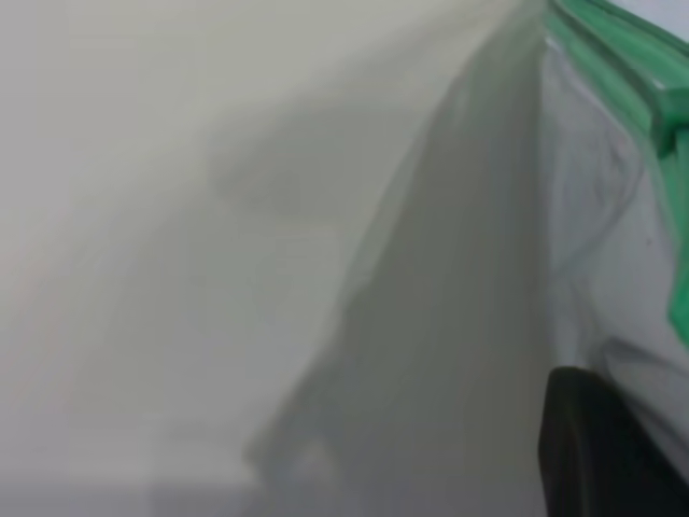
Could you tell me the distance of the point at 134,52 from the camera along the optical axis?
194 mm

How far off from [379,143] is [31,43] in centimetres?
10.4

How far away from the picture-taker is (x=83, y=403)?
0.158 meters

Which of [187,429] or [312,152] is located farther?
[312,152]

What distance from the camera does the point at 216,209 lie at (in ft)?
0.608

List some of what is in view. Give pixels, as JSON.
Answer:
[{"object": "green strip", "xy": [614, 43]}]

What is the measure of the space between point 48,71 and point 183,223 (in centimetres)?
5.6

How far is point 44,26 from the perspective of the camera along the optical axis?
0.187 metres

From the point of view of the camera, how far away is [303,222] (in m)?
0.192

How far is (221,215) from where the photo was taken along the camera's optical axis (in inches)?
7.29

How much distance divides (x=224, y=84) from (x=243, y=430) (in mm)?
103

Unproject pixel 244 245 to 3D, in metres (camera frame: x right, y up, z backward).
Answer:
(-0.030, 0.006, -0.185)

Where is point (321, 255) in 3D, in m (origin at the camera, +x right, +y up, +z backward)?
(-0.009, 0.003, -0.191)

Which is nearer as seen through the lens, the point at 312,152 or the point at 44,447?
the point at 44,447

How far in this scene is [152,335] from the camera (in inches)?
6.62

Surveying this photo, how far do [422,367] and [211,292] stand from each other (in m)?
0.064

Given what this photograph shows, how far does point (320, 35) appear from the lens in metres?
0.221
